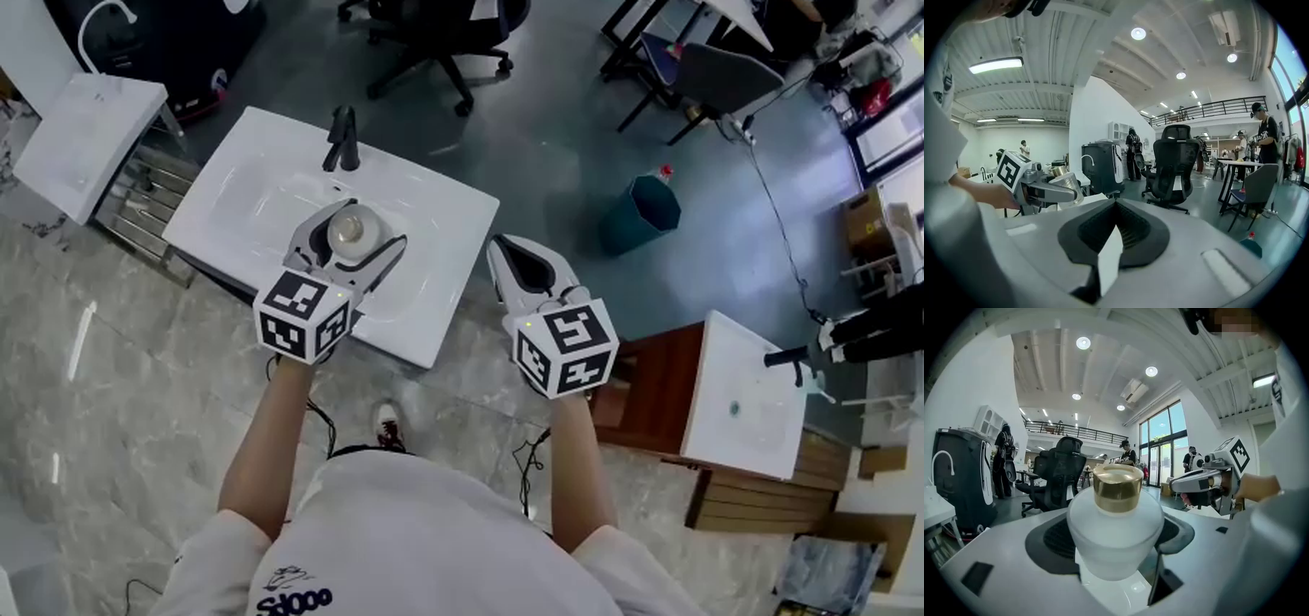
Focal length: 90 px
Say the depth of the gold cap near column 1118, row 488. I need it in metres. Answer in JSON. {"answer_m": 0.06}
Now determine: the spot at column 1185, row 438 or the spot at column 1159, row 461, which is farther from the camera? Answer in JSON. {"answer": "spot at column 1159, row 461"}
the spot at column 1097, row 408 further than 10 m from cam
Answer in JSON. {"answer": false}
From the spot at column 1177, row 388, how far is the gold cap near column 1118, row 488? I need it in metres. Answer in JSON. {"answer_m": 5.39}
